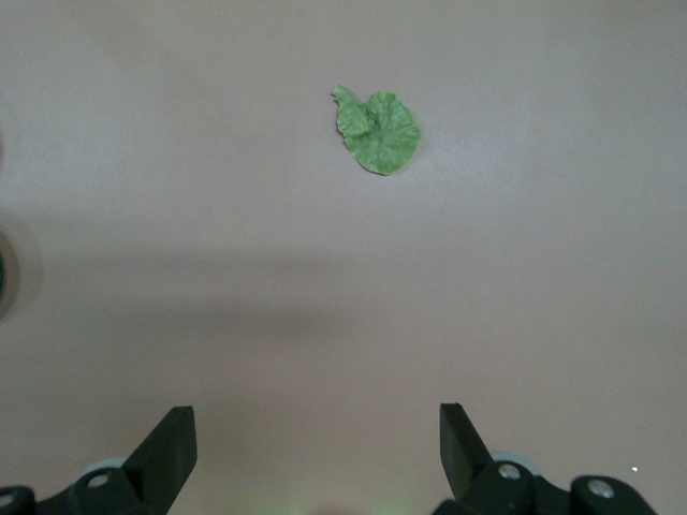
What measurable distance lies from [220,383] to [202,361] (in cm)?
4.6

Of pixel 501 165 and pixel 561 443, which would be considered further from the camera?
pixel 561 443

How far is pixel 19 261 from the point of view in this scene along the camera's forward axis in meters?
0.648

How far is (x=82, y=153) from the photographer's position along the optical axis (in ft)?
2.034

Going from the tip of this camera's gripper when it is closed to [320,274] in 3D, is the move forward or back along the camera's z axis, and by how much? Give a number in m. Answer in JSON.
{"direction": "forward", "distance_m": 0.467}

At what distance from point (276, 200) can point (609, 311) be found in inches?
20.77

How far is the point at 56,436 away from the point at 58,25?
643 mm

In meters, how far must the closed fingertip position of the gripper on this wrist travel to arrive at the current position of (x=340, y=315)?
0.475

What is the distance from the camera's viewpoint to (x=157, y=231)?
0.632m

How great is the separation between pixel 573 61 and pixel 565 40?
1.24 inches

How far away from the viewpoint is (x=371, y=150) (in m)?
0.601

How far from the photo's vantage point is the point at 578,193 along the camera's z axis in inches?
23.60

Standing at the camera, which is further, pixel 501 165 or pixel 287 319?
pixel 287 319

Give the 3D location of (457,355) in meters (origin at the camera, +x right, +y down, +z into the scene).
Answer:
(0.172, 0.149, 0.639)

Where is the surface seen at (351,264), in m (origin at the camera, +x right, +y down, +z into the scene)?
(0.008, 0.008, 0.627)

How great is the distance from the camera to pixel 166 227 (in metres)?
0.631

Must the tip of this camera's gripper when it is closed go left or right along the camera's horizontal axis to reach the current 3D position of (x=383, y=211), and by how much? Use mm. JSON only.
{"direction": "right", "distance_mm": 66}

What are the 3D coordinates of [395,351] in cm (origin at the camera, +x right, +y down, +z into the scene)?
(7.6, 14.2, 64.2)

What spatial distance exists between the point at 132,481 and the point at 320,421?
0.586 metres

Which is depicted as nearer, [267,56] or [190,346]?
[267,56]

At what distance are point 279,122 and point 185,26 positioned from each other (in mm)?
191

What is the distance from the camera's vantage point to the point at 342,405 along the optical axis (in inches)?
25.86

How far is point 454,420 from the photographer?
5.25 inches

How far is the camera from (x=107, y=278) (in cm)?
64.6

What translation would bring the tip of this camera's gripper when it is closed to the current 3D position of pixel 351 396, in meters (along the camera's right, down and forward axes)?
(0.019, 0.157, 0.491)
